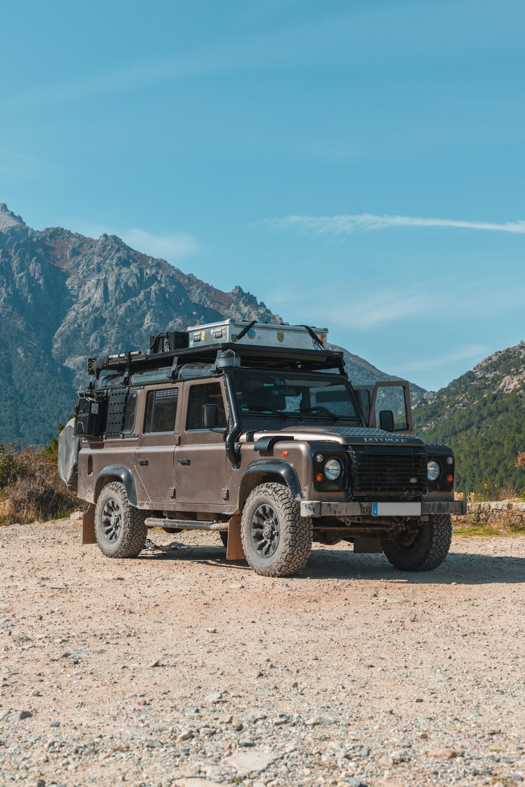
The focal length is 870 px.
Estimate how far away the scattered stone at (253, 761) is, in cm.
347.1
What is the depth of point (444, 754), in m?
3.523
